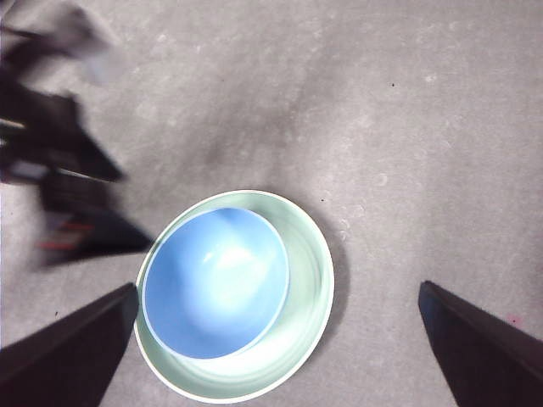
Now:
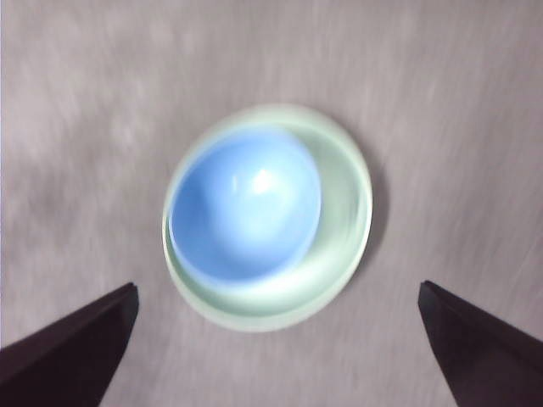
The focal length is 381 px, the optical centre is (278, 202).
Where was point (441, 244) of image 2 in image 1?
[397, 317]
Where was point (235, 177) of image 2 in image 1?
[207, 251]
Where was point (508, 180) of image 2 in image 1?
[452, 258]
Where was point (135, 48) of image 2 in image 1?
[117, 129]
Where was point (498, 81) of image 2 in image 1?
[438, 173]
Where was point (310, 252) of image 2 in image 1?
[275, 328]
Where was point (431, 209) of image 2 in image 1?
[387, 283]
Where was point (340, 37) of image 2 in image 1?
[305, 130]
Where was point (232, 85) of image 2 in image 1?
[207, 166]
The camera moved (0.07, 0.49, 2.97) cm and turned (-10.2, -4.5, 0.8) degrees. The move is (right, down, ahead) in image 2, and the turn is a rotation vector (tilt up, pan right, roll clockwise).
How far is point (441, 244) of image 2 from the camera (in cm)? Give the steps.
Same point in image 1: (397, 317)
Lens distortion: small
Corrected for the turn = (397, 317) rotated by (10.2, 4.5, -0.8) degrees = (427, 246)
Parallax in x = 427 - 441 = -14 px
Pixels from centre = 427 - 278 = 149 px
Depth = (focal length × move right - pixels from centre × move ahead) / parallax = (381 × 0.07 - 149 × 2.97) / (-14) = (26.67 - 442.53) / (-14) = -415.86 / (-14) = 29.7 cm
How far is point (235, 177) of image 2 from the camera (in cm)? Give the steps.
Same point in image 1: (207, 251)
Lens distortion: small
Corrected for the turn = (207, 251) rotated by (10.2, 4.5, -0.8) degrees = (238, 183)
Parallax in y = 183 - 177 = 6 px, too small to triangulate
Depth ≈ 37.6 cm
